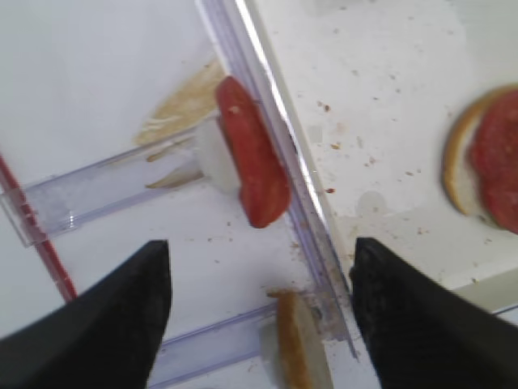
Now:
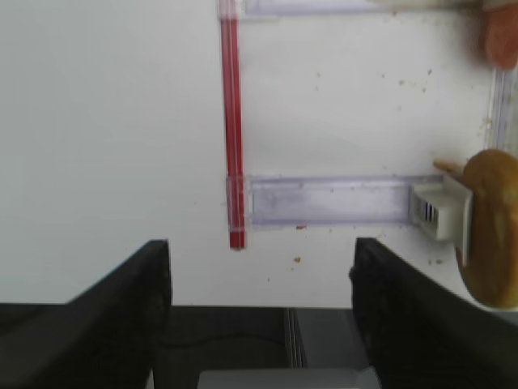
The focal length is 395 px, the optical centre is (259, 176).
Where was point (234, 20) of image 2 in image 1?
[46, 241]
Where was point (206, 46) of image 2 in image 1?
[31, 267]
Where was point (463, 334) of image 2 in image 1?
on the gripper
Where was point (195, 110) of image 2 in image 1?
hidden
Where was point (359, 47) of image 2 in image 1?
[161, 225]
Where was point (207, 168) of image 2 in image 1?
hidden
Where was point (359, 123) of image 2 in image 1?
[190, 283]
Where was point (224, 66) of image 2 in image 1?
[53, 277]
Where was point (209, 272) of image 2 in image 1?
out of view
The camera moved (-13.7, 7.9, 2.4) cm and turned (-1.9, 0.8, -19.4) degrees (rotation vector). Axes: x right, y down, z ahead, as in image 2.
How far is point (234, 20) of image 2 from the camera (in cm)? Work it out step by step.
Same point in image 1: (46, 241)
Lens distortion: small
With the camera's turn undone = (46, 241) rotated by (1.9, -0.8, 19.4) degrees = (32, 153)
Disparity in x = 32 - 234 = -202 px
Pixels from centre = 32 - 259 = -227 px
Depth = (focal length · move right - pixels from centre · move ahead) / disparity = (395 · (-13.7) - (-227) · 2.4) / (-202) = (-5411.5 - (-544.8)) / (-202) = -4866.7 / (-202) = 24.1 cm
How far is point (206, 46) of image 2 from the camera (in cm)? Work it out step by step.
Same point in image 1: (31, 267)
Lens distortion: small
With the camera's turn undone = (31, 267) rotated by (1.9, -0.8, 19.4) degrees = (9, 172)
Disparity in x = 9 - 206 = -197 px
Pixels from centre = 9 - 259 = -250 px
Depth = (focal length · move right - pixels from centre · move ahead) / disparity = (395 · (-13.7) - (-250) · 2.4) / (-197) = (-5411.5 - (-600)) / (-197) = -4811.5 / (-197) = 24.4 cm
